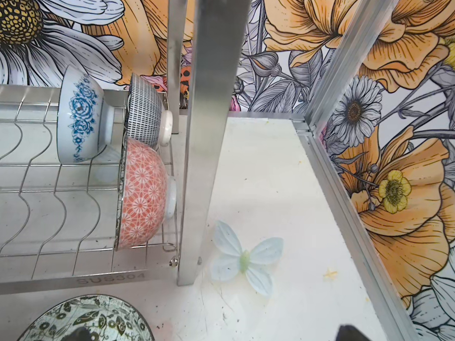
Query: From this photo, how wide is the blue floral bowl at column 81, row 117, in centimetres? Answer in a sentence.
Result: From the image, the width of the blue floral bowl at column 81, row 117 is estimated at 6 centimetres.
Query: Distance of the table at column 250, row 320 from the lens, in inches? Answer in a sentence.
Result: In this image, the depth of the table at column 250, row 320 is roughly 12 inches.
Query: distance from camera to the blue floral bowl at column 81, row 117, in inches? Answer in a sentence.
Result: From the viewpoint of this photo, the blue floral bowl at column 81, row 117 is 11 inches away.
